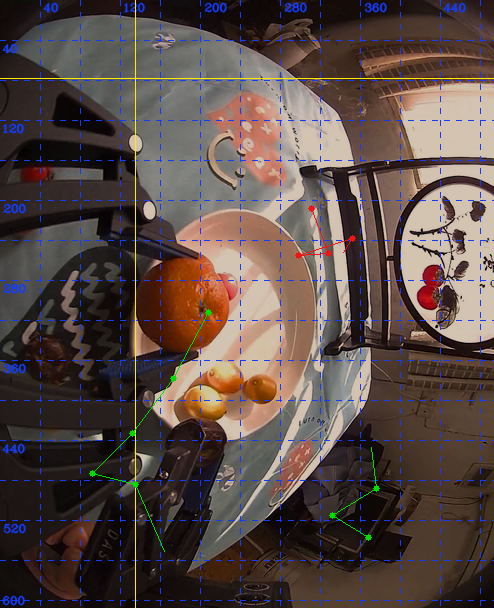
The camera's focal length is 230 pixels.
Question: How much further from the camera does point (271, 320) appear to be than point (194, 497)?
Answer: Point (271, 320) is 18.5 cm farther back.

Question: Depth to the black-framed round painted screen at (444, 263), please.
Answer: Maybe 29.7 cm.

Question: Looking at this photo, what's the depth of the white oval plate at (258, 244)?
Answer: The white oval plate at (258, 244) sits about 27.0 cm away.

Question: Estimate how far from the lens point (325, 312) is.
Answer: The depth is 41.4 cm.

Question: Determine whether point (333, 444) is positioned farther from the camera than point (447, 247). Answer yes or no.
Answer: yes

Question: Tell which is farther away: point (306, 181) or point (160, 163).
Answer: It's point (306, 181).

